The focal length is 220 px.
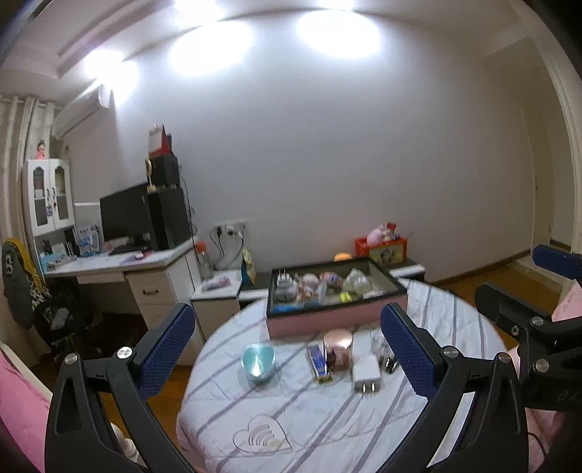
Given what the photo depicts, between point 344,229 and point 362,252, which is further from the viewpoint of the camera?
point 344,229

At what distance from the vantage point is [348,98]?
1.330 meters

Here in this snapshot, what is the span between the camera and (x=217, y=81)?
1286 millimetres

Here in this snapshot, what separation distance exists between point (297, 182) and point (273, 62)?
0.947m

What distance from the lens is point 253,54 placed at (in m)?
1.240

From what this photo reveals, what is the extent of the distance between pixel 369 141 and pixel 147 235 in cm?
173.1

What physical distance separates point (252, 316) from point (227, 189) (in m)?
1.155

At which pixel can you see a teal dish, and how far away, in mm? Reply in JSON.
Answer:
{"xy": [258, 360], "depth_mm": 301}

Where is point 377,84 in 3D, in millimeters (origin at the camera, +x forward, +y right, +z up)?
(1298, 695, 1179)

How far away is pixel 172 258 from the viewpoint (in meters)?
1.094

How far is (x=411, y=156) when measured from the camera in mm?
1425

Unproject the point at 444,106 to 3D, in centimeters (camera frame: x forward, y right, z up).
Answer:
(131.5, 137.8, 115.8)

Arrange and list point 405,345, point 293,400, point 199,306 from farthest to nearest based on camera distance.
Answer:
point 199,306, point 293,400, point 405,345

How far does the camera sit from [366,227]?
153.6cm

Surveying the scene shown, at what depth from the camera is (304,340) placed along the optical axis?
1.242 ft

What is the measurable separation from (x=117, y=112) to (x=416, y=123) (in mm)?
2500

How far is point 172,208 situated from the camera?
1.244 metres

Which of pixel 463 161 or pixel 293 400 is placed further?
pixel 463 161
